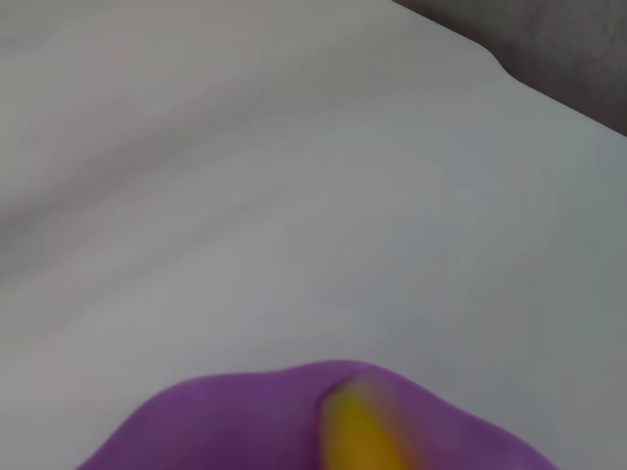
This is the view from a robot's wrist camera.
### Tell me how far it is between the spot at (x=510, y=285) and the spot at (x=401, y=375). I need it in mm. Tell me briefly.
Around 92 mm.

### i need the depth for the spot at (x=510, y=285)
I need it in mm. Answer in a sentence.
Its depth is about 334 mm.

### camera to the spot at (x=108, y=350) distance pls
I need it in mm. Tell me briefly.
Close to 286 mm.

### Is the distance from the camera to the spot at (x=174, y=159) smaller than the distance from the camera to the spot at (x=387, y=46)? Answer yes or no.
Yes.

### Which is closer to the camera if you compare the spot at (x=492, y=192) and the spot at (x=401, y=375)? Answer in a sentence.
The spot at (x=401, y=375) is in front.

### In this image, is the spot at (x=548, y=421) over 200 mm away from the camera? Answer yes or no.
Yes.

